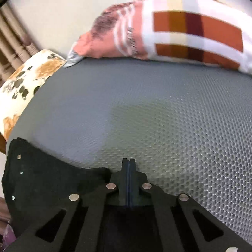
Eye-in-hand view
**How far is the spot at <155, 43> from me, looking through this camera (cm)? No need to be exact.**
17 cm.

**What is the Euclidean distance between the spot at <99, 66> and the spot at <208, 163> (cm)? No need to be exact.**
32 cm.

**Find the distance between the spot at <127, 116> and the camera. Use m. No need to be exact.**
0.16 m.

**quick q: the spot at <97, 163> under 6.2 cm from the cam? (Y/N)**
N.

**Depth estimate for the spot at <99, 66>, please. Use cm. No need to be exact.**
29 cm.

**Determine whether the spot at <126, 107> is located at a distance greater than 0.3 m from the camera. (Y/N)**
N.

